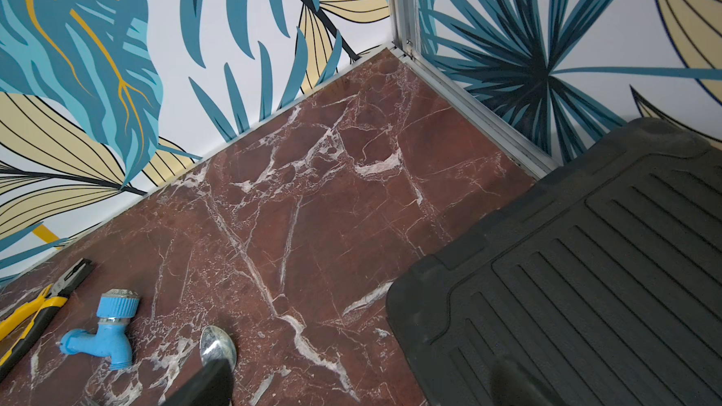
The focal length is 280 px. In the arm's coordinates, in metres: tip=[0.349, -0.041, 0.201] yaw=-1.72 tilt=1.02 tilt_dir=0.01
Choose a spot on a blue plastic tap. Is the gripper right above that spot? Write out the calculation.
Blue plastic tap: at (108, 343)
Going straight down, the gripper lands at: (411, 383)
Gap right in the picture ≈ -0.344 m
Gap up in the picture ≈ 0.034 m
Picture right, in the arm's axes = (cos(yaw), sin(yaw)) = (cos(-1.72), sin(-1.72)) = (-0.149, -0.989)
Picture up, in the arm's axes = (-sin(yaw), cos(yaw)) = (0.989, -0.149)
Move = gap right × picture right + gap up × picture up = -0.344 × (-0.149, -0.989) + 0.034 × (0.989, -0.149) = (0.085, 0.335) m
New position = tip + move = (0.349, -0.041) + (0.085, 0.335) = (0.434, 0.294) m
Length of the move = √(0.085² + 0.335²) = 0.346 m
Lined up (within 0.02 m)? 0.346 ≥ 0.02, so no
